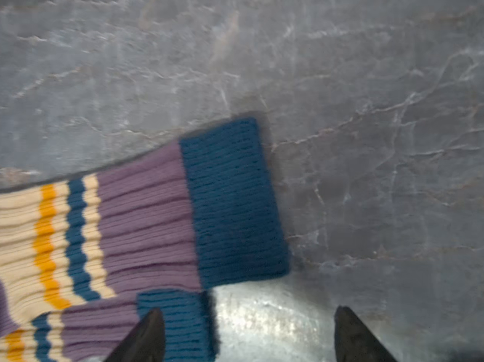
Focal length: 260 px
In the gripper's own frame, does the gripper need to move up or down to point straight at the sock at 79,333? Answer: down
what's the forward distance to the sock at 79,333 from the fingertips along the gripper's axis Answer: 37 mm
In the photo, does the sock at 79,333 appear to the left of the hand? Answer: yes
